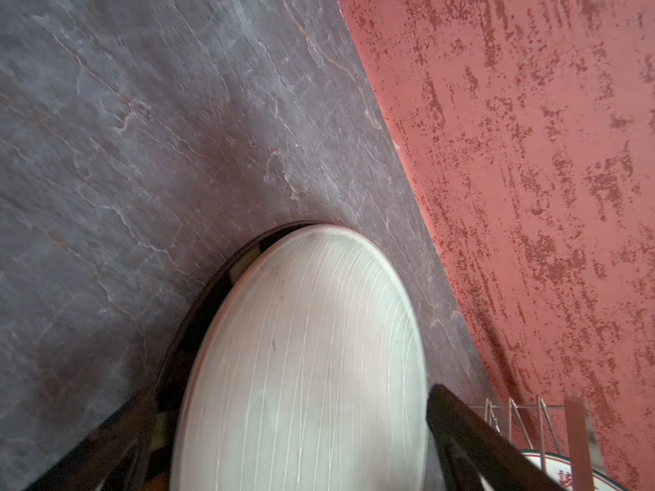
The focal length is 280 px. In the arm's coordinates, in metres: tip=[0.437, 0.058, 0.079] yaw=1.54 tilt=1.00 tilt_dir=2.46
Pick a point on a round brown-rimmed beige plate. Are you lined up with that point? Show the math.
Round brown-rimmed beige plate: at (304, 411)
Going straight down, the gripper lands at: (220, 380)
Offset right in the picture ≈ 0.060 m
Offset up in the picture ≈ -0.023 m
Picture right, in the arm's axes = (cos(yaw), sin(yaw)) = (cos(1.54), sin(1.54)) = (0.031, 1.000)
Picture up, in the arm's axes = (-sin(yaw), cos(yaw)) = (-1.000, 0.031)
Move = offset right × picture right + offset up × picture up = 0.060 × (0.031, 1.000) + (-0.023) × (-1.000, 0.031) = (0.025, 0.059) m
Target = tip + move = (0.437, 0.058) + (0.025, 0.059) = (0.462, 0.117) m
Distance to move = √(0.025² + 0.059²) = 0.064 m
Lined up (within 0.02 m)? 0.064 ≥ 0.02, so no
